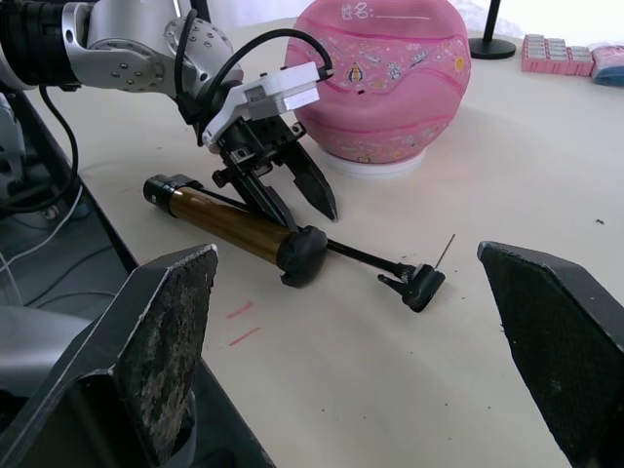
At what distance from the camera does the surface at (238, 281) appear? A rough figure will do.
27 centimetres
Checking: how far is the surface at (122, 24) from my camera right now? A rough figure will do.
27 centimetres
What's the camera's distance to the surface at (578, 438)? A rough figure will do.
7 centimetres
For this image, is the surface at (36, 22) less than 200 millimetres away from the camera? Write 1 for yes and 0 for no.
0
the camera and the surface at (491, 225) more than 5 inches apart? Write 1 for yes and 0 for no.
1
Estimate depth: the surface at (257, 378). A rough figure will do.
22 centimetres
